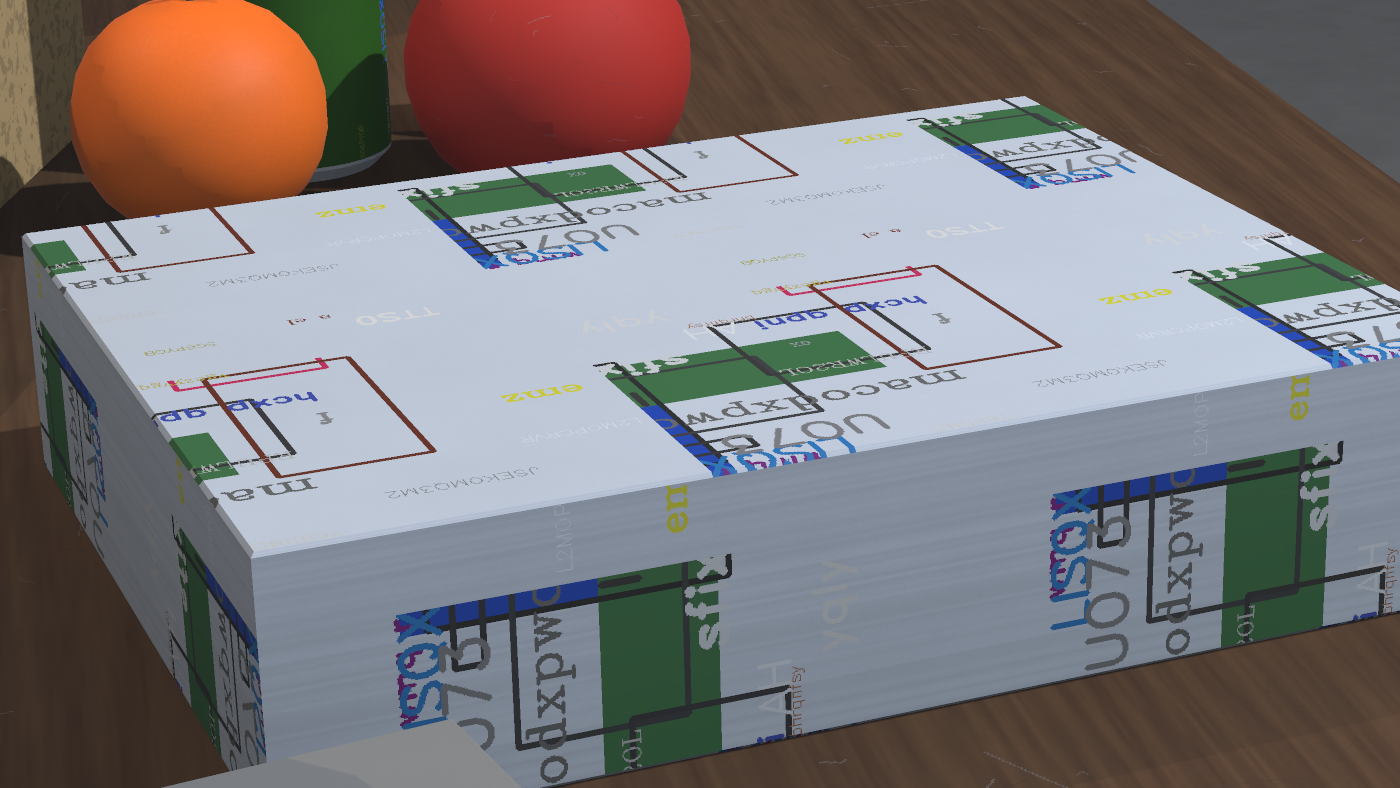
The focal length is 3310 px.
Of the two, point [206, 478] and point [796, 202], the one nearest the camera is point [206, 478].
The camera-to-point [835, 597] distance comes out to 58 cm.
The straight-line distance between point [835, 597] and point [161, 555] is 13 cm.
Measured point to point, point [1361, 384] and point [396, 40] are 51 cm apart.
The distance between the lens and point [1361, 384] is 61 cm.
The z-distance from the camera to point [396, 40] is 106 cm.
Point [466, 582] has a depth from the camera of 55 cm.
